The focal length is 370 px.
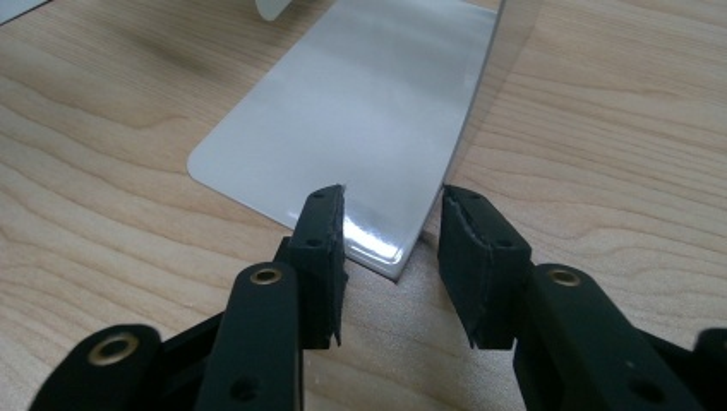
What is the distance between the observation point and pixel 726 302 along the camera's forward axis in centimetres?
10.2

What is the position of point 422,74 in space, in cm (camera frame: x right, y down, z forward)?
(2.4, -5.3, 15.0)

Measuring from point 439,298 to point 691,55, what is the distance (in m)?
0.152

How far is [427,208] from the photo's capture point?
11.9cm

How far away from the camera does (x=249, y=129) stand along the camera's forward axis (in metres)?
0.139

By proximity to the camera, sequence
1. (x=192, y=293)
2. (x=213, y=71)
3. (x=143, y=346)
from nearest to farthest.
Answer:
1. (x=143, y=346)
2. (x=192, y=293)
3. (x=213, y=71)

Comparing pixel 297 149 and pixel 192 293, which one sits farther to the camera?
pixel 297 149

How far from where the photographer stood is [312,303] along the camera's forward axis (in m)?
0.069

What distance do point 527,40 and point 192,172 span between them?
0.481 ft

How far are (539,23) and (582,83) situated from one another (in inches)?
1.55

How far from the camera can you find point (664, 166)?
0.125 meters

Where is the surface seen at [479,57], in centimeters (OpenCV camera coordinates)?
(4.8, -6.1, 15.4)

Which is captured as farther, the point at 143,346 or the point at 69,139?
the point at 69,139

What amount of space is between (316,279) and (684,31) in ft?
0.642

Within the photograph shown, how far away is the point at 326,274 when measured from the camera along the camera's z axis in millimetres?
67

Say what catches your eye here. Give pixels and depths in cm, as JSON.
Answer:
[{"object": "glossy white plastic base plate", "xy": [360, 129], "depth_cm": 13.7}]

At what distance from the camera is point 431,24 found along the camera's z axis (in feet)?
0.545

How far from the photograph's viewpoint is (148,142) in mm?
137
